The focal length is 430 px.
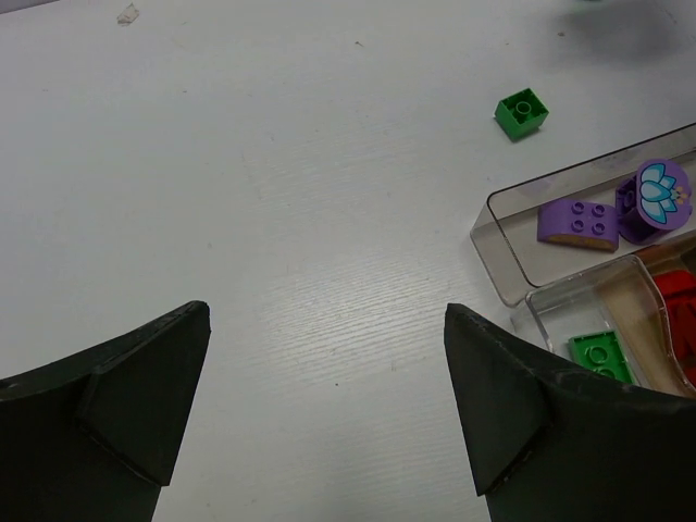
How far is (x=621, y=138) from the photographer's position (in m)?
0.39

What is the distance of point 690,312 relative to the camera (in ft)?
0.95

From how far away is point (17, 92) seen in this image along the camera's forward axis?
456 millimetres

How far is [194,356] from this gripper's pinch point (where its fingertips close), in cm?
4.5

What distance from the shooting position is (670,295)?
0.31 m

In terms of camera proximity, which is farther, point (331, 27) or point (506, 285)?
point (331, 27)

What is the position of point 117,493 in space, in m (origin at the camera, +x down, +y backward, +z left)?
(0.049, -0.091, 0.048)

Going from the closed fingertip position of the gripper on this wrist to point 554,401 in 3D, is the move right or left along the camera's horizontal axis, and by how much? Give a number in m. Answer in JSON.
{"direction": "right", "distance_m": 0.042}

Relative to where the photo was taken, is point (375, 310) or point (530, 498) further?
point (375, 310)

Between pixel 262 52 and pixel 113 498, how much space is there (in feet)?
1.48

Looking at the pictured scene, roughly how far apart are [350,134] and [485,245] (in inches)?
6.50

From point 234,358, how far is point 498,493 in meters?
0.28

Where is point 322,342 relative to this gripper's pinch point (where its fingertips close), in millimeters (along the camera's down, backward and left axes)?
(45, -197, 9)

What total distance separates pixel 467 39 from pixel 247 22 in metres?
0.24

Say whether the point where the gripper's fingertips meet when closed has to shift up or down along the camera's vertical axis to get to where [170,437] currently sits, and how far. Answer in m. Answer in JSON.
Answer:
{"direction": "down", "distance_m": 0.031}

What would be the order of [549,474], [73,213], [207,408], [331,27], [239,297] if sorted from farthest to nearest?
[331,27] > [73,213] > [239,297] > [207,408] > [549,474]

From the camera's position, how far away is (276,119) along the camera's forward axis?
41.9 centimetres

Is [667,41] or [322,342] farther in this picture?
[667,41]

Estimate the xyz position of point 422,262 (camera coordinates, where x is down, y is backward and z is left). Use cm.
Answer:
(-0.2, -36.2, -7.0)

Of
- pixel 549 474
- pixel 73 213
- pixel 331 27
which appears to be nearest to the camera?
pixel 549 474

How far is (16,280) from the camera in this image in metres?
0.38

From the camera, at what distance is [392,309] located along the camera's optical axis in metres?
0.35

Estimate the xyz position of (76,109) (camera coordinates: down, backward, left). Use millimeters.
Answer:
(-163, -443, 276)

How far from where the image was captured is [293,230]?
0.38 meters

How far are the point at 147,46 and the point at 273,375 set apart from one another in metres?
0.38

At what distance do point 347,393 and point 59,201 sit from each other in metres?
0.33

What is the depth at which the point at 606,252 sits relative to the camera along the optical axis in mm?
353
